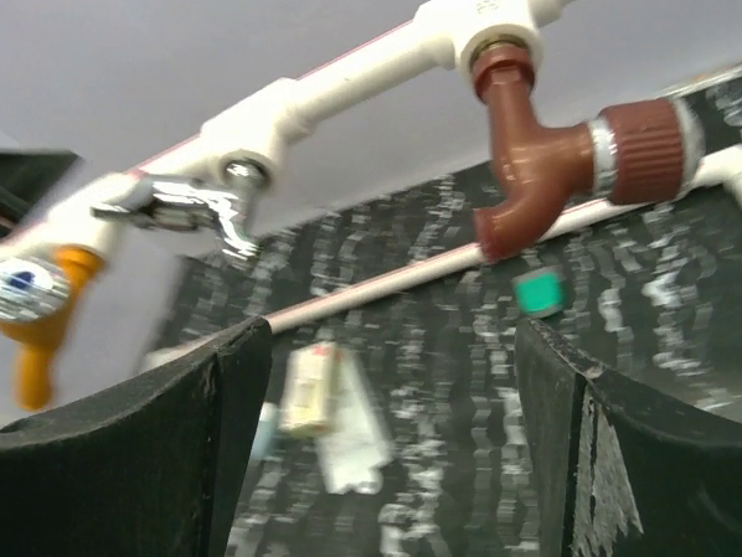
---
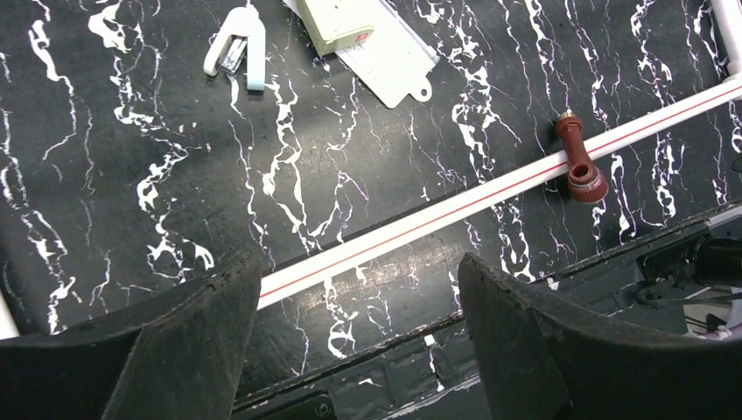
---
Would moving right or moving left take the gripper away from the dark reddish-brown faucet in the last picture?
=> left
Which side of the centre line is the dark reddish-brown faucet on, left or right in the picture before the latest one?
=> right
